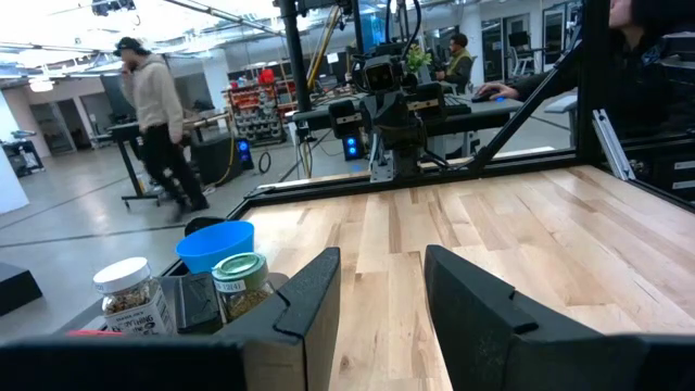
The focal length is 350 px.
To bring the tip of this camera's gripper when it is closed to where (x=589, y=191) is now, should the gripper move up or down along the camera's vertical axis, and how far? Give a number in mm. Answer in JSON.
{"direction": "up", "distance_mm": 31}

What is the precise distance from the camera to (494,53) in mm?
4566

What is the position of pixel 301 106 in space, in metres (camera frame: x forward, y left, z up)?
(1.295, 0.182, 0.339)

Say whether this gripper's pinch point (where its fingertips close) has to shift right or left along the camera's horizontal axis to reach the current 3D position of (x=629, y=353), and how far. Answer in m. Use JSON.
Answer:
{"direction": "right", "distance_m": 0.020}

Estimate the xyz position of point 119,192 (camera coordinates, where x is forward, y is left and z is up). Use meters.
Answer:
(5.008, 3.310, 0.091)

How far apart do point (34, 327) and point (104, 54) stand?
4.296m

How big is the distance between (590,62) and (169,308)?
0.786 meters

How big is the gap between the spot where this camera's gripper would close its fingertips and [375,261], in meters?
0.383

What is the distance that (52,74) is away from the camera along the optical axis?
16.294 ft

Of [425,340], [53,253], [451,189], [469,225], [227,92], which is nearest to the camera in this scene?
[425,340]

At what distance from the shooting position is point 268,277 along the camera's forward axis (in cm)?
30.8

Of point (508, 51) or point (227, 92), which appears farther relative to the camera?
point (227, 92)

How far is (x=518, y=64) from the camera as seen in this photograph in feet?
15.103

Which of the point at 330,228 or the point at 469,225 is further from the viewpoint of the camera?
the point at 330,228

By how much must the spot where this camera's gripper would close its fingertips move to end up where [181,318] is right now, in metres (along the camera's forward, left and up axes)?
(0.149, 0.135, -0.069)

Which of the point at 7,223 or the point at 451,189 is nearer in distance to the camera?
the point at 451,189

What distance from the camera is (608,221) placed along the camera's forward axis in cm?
48.2

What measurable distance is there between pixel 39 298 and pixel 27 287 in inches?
5.11

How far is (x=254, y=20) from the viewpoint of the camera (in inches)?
191.41

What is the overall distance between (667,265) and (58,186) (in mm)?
6976

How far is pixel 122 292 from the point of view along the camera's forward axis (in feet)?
1.028

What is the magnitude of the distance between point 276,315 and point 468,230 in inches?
19.63

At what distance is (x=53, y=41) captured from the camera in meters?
4.716

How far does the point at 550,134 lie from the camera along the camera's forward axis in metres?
3.816

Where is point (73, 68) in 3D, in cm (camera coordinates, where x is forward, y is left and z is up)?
(497.8, 396.8, 186.1)

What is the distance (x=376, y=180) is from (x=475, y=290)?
0.701 metres

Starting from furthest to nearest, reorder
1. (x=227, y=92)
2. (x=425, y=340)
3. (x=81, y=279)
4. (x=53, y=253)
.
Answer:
(x=227, y=92)
(x=53, y=253)
(x=81, y=279)
(x=425, y=340)
